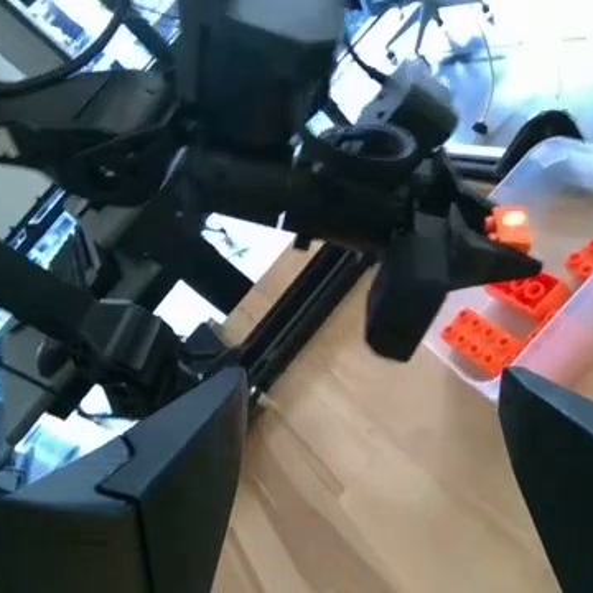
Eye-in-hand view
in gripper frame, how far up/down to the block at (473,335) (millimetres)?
Down by 112mm
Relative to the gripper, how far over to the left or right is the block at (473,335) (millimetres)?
Right by 98mm
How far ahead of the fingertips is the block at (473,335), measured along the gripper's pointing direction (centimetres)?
27.2cm
